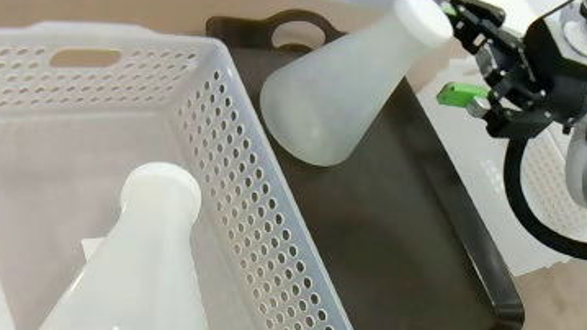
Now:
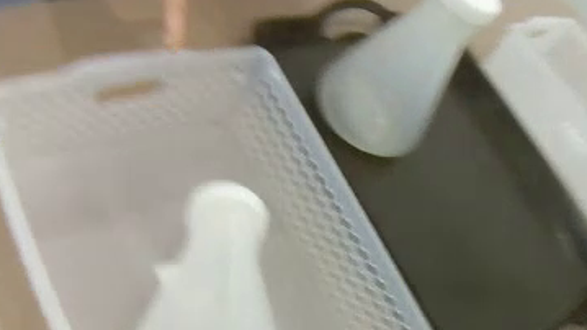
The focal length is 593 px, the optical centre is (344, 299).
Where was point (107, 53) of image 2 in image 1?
[63, 22]
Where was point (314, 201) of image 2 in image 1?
[249, 195]
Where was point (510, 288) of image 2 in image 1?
[422, 308]
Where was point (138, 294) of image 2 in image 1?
[64, 264]
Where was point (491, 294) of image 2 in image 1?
[403, 312]
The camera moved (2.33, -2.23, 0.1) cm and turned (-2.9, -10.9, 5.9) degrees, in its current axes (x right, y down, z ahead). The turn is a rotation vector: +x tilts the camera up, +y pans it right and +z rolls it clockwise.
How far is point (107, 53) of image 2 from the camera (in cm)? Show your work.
Same point in image 1: (63, 22)
Lens distortion: too large to triangulate
Estimated depth ~ 42.2 cm
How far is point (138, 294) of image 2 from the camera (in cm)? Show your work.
Same point in image 1: (64, 264)
Lens distortion: too large to triangulate
Estimated depth ~ 36.7 cm
